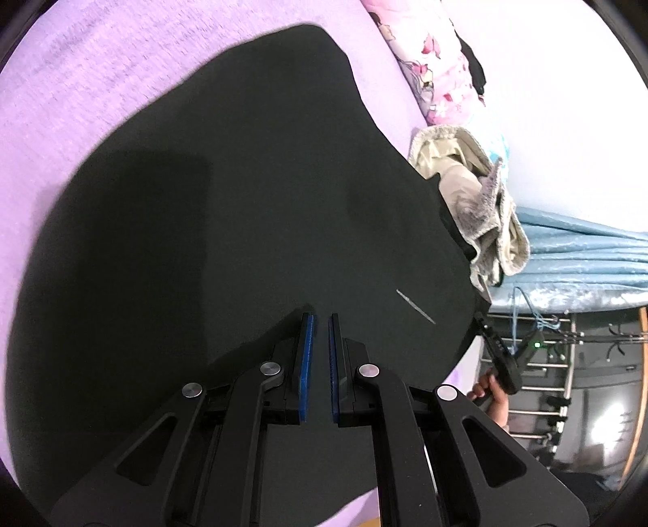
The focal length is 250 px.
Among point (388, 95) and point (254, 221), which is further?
point (388, 95)

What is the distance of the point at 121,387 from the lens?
0.08 m

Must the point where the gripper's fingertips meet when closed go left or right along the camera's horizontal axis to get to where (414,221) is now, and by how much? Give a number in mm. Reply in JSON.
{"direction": "right", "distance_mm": 97}

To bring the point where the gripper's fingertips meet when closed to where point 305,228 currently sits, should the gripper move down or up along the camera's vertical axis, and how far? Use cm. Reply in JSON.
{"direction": "up", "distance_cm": 5.7}

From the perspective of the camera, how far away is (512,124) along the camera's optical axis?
72.8 centimetres

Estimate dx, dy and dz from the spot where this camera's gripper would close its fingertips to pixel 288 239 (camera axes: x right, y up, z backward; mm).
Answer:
(-19, 50, -16)

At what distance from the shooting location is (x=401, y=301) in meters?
0.24

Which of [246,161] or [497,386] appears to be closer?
[246,161]

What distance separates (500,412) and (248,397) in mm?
486

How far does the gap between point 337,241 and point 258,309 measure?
75 millimetres

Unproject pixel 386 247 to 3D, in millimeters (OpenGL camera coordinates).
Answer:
(59, 15, -218)

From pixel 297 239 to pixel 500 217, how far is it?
0.38 meters

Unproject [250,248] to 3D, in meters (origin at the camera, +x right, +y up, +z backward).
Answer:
(-0.037, 0.009, -0.131)

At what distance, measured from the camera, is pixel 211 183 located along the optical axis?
4.30 inches

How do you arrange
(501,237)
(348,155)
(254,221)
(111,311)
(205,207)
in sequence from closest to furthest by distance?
(111,311) → (205,207) → (254,221) → (348,155) → (501,237)

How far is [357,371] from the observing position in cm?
7.7

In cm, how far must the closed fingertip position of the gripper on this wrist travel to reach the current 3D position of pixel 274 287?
3.5

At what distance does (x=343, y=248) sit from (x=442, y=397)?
0.13 meters

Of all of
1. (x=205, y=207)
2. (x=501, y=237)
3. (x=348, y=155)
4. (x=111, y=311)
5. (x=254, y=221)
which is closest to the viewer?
(x=111, y=311)

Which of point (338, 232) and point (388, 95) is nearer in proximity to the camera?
point (338, 232)

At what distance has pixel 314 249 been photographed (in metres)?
0.16

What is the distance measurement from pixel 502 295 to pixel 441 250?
1.00 metres

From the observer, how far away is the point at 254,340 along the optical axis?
129 millimetres

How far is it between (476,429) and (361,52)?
43.2 centimetres

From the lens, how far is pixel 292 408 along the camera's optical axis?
0.215 feet

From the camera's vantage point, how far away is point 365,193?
0.621ft

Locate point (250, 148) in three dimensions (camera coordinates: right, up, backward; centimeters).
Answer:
(-3.8, 6.3, -12.2)
